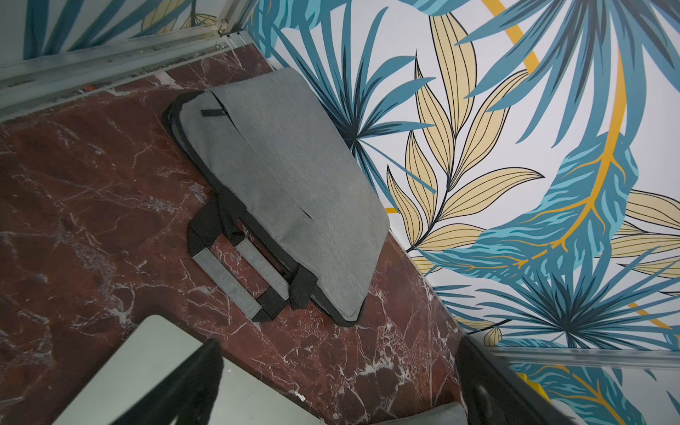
**From where this photo was taken, how far away is the spot at (366, 143)? Roughly is fine.**
22 inches

**Depth reading at the spot at (249, 123)? Roughly is fine.**
14 inches

**Camera-to-spot at (101, 205) range? Roughly is fine.**
9 inches

**Let me know the depth of the spot at (426, 99). Roughly is fine.**
18 inches

